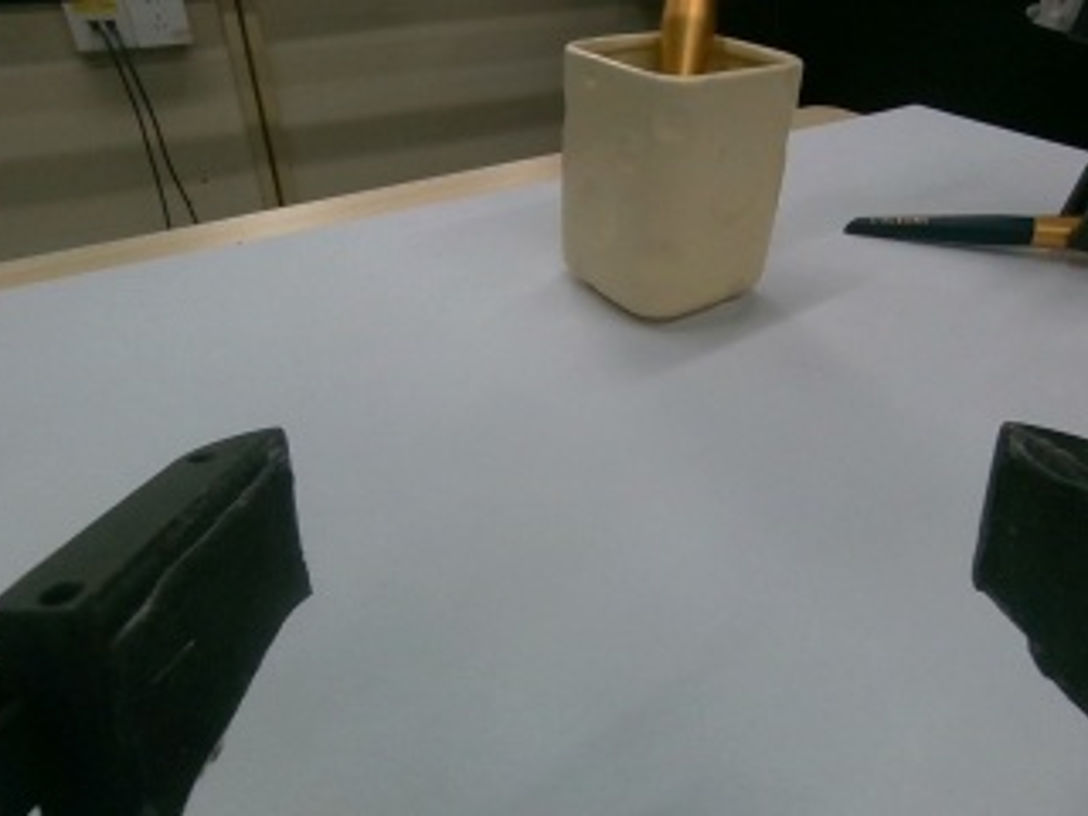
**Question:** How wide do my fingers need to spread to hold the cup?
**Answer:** 0.096 meters.

